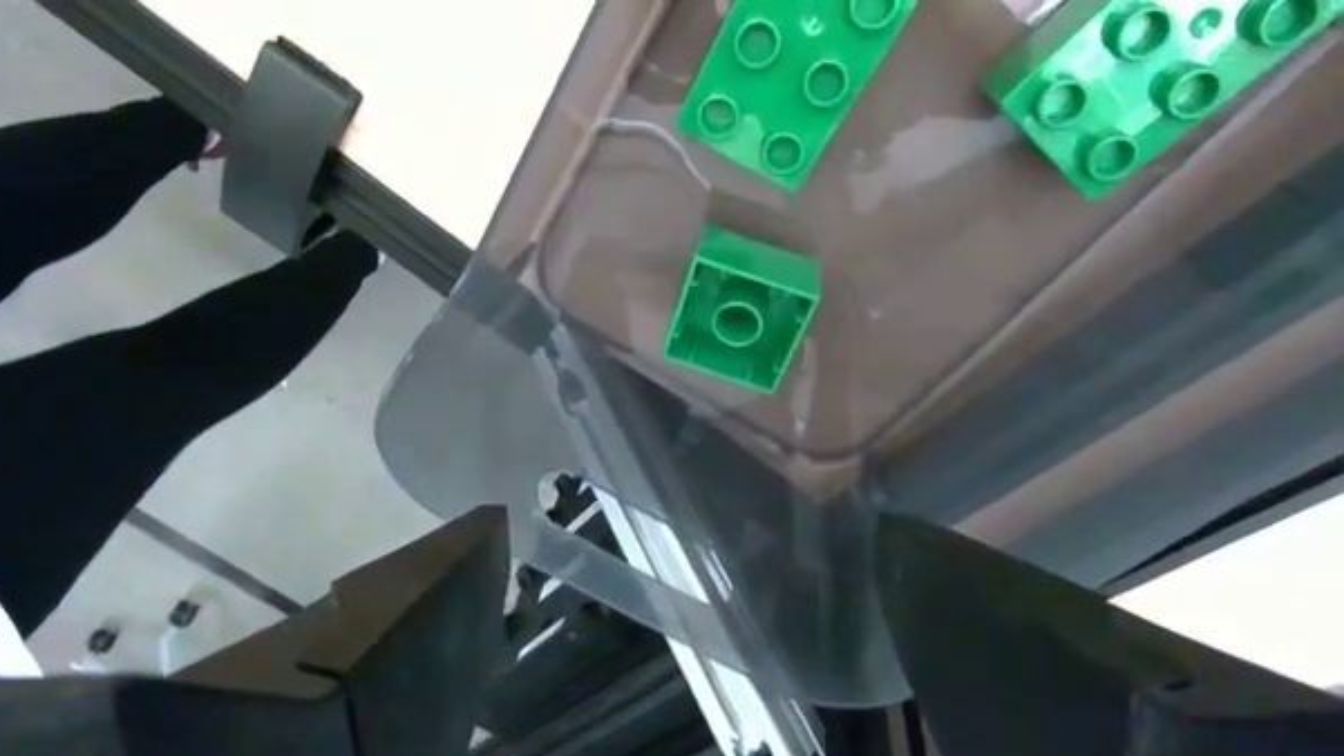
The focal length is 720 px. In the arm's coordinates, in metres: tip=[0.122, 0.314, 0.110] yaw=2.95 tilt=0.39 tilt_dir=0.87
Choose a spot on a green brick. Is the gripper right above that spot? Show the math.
Green brick: pixel (1128, 68)
Going straight down, the gripper lands at: (754, 216)
Error right in the image ≈ 0.068 m
Error up in the image ≈ 0.047 m
Image right, in the arm's axes = (cos(yaw), sin(yaw)) = (cos(2.95), sin(2.95)) = (-0.982, 0.190)
Image up, in the arm's axes = (-sin(yaw), cos(yaw)) = (-0.190, -0.982)
Move = error right × image right + error up × image up = 0.068 × (-0.982, 0.190) + 0.047 × (-0.190, -0.982) = (-0.076, -0.033) m
New position = tip + move = (0.122, 0.314) + (-0.076, -0.033) = (0.046, 0.281) m
Length of the move = √((-0.076)² + (-0.033)²) = 0.083 m
Lined up (within 0.02 m)? 0.083 ≥ 0.02, so no
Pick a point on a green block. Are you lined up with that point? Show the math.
Green block: pixel (750, 294)
Going straight down, the gripper lands at: (754, 216)
Error right in the image ≈ 0.001 m
Error up in the image ≈ -0.011 m
Image right, in the arm's axes = (cos(yaw), sin(yaw)) = (cos(2.95), sin(2.95)) = (-0.982, 0.190)
Image up, in the arm's axes = (-sin(yaw), cos(yaw)) = (-0.190, -0.982)
Move = error right × image right + error up × image up = 0.001 × (-0.982, 0.190) + (-0.011) × (-0.190, -0.982) = (0.001, 0.011) m
New position = tip + move = (0.122, 0.314) + (0.001, 0.011) = (0.123, 0.325) m
Length of the move = √(0.001² + 0.011²) = 0.011 m
Lined up (within 0.02 m)? 0.011 < 0.02, so yes
